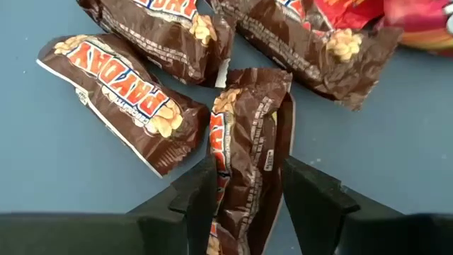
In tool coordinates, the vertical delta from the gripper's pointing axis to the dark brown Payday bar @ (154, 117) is 2.6cm up.
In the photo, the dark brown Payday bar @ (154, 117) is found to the left of the gripper.
